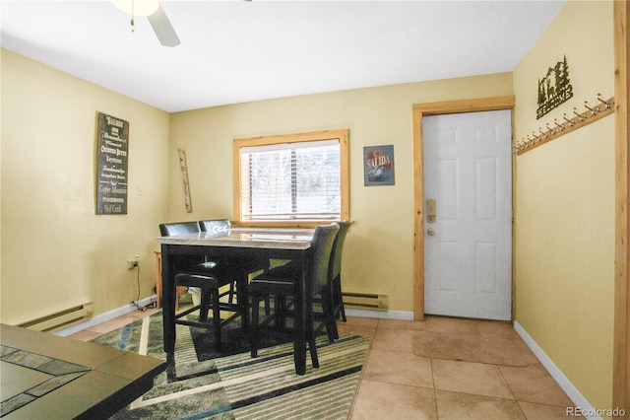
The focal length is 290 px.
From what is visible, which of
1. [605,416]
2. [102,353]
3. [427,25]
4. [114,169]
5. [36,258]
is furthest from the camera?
[114,169]

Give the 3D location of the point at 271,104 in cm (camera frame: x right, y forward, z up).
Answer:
(-52, 347, 125)

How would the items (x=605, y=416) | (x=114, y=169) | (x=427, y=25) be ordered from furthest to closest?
(x=114, y=169)
(x=427, y=25)
(x=605, y=416)

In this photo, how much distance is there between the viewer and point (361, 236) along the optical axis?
3164 mm

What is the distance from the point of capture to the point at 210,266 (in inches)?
98.3

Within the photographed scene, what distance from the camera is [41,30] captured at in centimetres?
208

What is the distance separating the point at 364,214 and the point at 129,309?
285 cm

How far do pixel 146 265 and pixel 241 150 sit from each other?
183 centimetres

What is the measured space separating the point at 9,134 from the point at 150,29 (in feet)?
4.73

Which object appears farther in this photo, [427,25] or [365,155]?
[365,155]

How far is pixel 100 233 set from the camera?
305 centimetres

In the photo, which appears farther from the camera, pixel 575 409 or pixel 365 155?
pixel 365 155

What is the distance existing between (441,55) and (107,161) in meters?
3.41

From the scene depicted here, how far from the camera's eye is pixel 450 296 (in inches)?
119

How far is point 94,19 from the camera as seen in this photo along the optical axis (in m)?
1.98

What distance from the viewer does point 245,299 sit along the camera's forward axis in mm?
2525

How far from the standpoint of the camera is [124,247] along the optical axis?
3.32 m

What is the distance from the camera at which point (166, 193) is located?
154 inches

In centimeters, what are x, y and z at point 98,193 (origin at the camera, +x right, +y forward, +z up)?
(-222, 302, 17)

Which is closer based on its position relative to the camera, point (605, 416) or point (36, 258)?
point (605, 416)

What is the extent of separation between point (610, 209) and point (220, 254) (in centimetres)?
227

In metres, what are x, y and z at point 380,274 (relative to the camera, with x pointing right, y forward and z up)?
(0.69, 3.10, -0.68)

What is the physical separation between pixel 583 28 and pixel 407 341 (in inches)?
96.3
